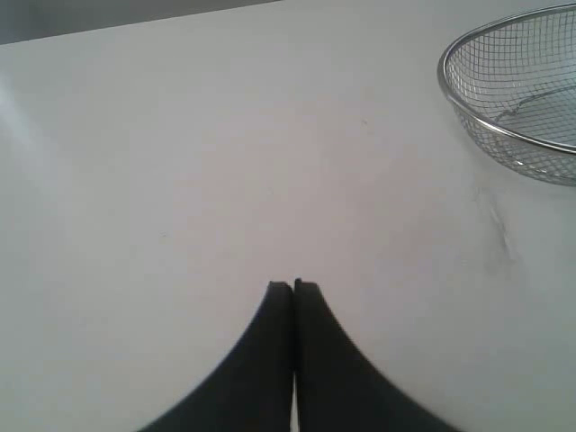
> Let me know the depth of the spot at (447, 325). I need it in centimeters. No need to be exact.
Around 25 cm
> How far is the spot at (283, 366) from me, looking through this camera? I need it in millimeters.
Around 79 mm
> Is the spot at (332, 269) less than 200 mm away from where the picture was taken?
Nope
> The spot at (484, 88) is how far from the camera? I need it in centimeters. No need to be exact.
Around 41 cm
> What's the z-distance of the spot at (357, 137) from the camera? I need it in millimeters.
Around 397 mm
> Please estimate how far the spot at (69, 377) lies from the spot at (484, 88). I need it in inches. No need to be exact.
Around 16 in
